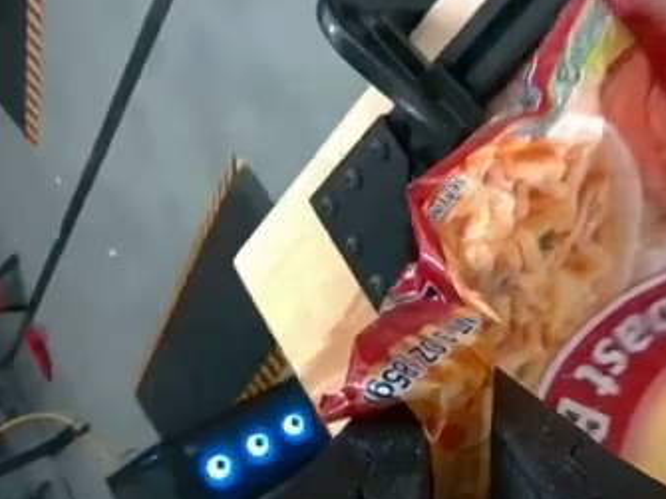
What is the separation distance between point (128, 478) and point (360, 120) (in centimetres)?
162.5

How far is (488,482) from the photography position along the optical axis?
0.256 ft

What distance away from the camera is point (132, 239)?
2.425 metres

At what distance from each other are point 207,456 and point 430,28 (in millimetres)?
1447

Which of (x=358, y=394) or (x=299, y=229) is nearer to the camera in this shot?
(x=358, y=394)

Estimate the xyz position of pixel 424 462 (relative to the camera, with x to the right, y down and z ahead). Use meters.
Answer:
(0.010, 0.023, 0.067)

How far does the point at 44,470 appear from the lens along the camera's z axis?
394.5 centimetres

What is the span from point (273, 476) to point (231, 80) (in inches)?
39.98

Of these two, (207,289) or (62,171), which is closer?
(207,289)

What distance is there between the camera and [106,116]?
7.554 ft

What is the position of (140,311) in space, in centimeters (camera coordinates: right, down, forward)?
(-74.0, 24.0, 255.2)

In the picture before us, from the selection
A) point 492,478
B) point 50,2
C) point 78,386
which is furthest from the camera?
point 78,386

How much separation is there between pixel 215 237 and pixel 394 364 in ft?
6.379

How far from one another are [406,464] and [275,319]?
1.028 ft

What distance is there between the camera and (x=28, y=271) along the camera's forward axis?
334.9 cm

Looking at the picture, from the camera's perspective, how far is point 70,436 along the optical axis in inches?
140.61

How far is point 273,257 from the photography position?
362 millimetres

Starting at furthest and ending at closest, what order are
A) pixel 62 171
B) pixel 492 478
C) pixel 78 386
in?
1. pixel 78 386
2. pixel 62 171
3. pixel 492 478

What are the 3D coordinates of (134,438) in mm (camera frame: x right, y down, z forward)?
(-903, 865, 2993)

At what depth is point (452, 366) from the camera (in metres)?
0.087

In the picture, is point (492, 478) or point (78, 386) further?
point (78, 386)

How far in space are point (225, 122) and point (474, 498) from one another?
1.794 metres

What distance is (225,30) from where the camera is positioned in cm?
169.8
